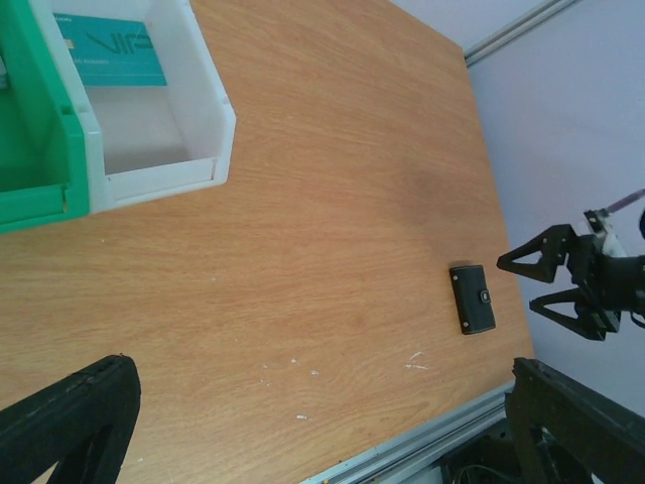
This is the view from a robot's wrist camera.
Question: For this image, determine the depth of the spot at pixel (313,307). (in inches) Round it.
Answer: approx. 17 inches

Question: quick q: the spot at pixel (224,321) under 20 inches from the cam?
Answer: yep

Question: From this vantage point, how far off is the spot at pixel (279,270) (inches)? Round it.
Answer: approx. 16 inches

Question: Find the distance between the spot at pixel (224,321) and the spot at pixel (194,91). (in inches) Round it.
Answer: approx. 8 inches

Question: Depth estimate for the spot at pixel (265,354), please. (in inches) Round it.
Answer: approx. 15 inches

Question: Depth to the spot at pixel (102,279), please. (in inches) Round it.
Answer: approx. 12 inches

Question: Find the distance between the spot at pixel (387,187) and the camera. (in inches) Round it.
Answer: approx. 23 inches

